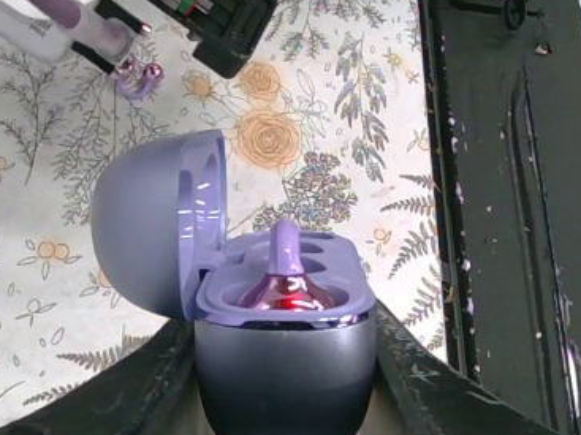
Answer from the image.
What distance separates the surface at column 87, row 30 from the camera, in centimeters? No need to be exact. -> 22
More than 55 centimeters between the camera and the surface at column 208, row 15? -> no
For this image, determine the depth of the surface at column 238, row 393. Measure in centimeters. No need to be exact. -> 9
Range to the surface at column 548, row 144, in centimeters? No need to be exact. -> 46
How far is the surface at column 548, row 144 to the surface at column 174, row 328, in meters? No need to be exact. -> 0.40
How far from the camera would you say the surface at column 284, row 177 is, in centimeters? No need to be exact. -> 42
